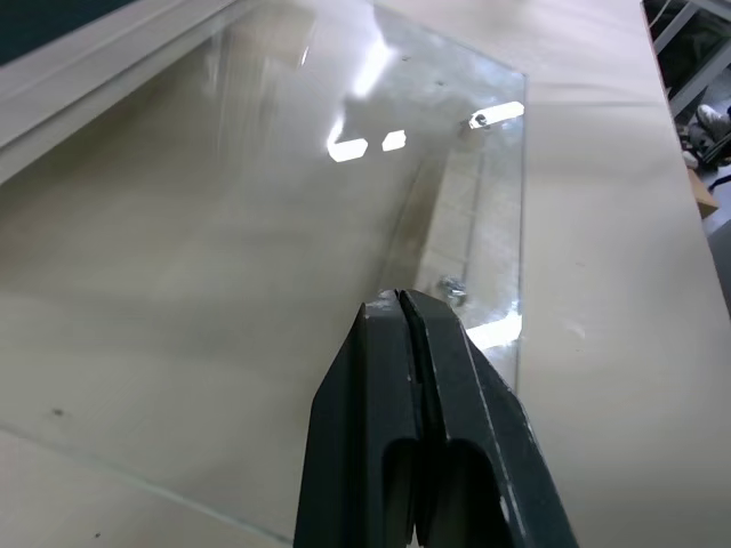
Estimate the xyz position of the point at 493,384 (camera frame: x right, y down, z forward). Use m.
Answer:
(0.019, 0.016, 0.068)

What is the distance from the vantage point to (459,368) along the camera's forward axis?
0.067m

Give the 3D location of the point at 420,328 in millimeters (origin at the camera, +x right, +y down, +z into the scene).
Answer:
(9, 9, 73)

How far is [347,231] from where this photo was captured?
174 mm

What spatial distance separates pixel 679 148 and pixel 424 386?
1.059 feet

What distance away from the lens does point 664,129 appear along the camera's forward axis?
0.307 metres

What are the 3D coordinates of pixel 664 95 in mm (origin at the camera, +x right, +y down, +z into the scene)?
(230, -139, 341)

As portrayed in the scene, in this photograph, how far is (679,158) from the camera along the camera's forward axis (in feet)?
0.950

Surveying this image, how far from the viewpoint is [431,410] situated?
0.203 feet

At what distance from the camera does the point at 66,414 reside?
110mm

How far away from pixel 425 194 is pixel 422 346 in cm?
13.2

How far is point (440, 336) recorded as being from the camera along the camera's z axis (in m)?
0.072

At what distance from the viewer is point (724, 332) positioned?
20.0 centimetres

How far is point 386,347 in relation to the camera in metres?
0.070

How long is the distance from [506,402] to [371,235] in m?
0.116
